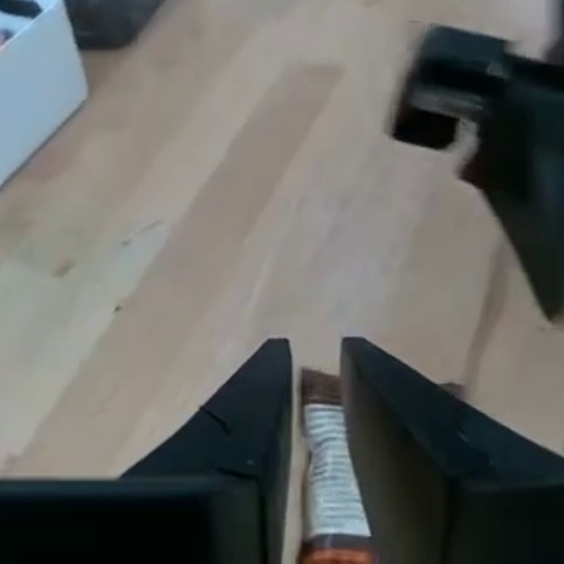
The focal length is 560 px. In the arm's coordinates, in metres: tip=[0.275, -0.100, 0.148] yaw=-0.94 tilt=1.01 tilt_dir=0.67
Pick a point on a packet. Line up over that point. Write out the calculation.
Packet: pixel (327, 471)
Where the gripper would land: (309, 529)
Offset right in the image ≈ 0.009 m
Offset up in the image ≈ 0.023 m
Image right, in the arm's axes = (cos(yaw), sin(yaw)) = (cos(-0.94), sin(-0.94)) = (0.590, -0.808)
Image up, in the arm's axes = (-sin(yaw), cos(yaw)) = (0.808, 0.590)
Move = offset right × image right + offset up × image up = 0.009 × (0.590, -0.808) + 0.023 × (0.808, 0.590) = (0.024, 0.006) m
New position = tip + move = (0.275, -0.100) + (0.024, 0.006) = (0.299, -0.094) m
Length of the move = √(0.024² + 0.006²) = 0.025 m
Lined up already (within 0.02 m)? 0.025 ≥ 0.02, so no
